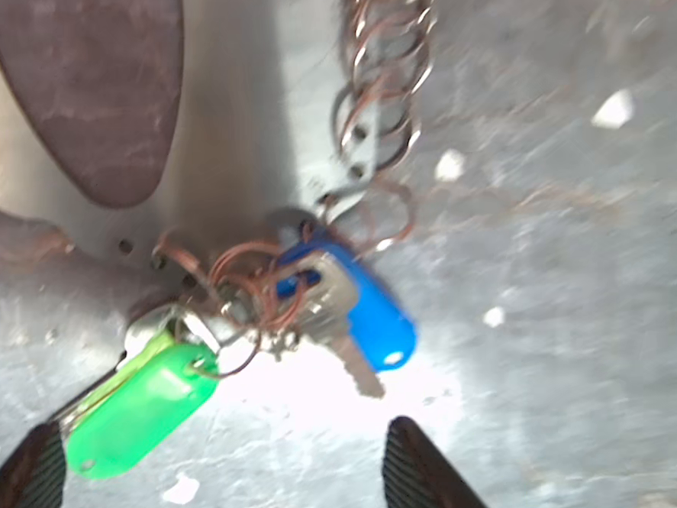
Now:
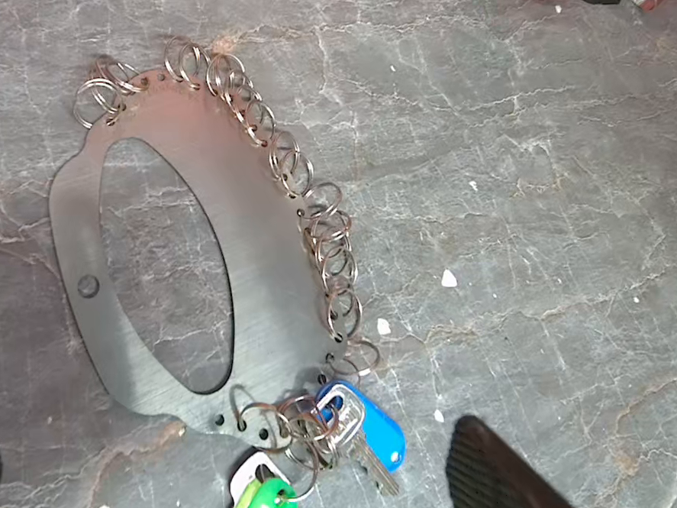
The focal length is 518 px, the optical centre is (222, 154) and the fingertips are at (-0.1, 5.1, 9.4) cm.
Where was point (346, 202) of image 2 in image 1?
out of view
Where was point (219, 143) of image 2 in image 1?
out of view
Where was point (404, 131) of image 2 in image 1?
out of view
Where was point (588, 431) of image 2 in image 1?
out of view
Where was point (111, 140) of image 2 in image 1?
out of view
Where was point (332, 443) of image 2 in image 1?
[288, 327]
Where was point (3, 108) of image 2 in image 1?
out of view
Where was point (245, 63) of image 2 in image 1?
out of view
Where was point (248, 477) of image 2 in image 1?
[155, 328]
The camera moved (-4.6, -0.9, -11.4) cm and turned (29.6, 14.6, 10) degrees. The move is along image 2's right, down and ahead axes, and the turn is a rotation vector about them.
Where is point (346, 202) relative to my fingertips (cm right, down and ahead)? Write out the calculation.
Same point in image 1: out of view, so can't triangulate
Depth by eye ≈ 27.2 cm
Right of the camera ≈ 6.6 cm
Down from the camera ≈ 2.3 cm
Offset = (right, down, depth) - fingertips = (6.6, 2.3, 27.2) - (-0.1, 5.1, 9.4) = (6.7, -2.8, 17.8) cm
Is that point where the fingertips would close? no
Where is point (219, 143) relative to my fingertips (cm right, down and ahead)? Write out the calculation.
Same point in image 1: out of view, so can't triangulate
Depth by eye ≈ 26.5 cm
Right of the camera = (x - centre x) · depth / focal length = (219 - 222) · 26.5 / 518 = -0.2 cm
Down from the camera = (y - centre y) · depth / focal length = (143 - 154) · 26.5 / 518 = -0.6 cm
Offset = (right, down, depth) - fingertips = (-0.2, -0.6, 26.5) - (-0.1, 5.1, 9.4) = (-0.1, -5.7, 17.1) cm
Is that point where the fingertips would close? no
